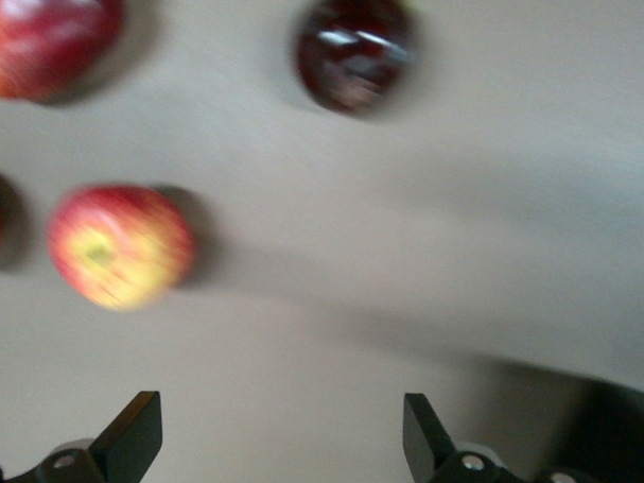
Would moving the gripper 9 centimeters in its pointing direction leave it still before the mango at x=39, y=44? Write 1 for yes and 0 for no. 0
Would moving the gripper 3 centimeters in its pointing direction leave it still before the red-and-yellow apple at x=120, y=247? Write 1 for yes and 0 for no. 1
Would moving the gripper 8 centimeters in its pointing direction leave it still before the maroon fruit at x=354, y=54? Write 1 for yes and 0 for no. 0
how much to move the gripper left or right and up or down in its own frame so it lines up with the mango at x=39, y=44 The in-plane displacement from the gripper axis to the mango at x=39, y=44 amounts to 5.3 inches to the left and 6.8 inches up.
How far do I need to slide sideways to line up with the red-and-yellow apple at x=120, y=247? It comes to 3.7 inches to the left.
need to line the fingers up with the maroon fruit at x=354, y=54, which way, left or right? The answer is right.
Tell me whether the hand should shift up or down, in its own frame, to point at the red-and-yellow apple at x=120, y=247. Go up.
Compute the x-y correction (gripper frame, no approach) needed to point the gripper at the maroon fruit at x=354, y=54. The gripper should go 1.3 inches to the right and 6.2 inches up.
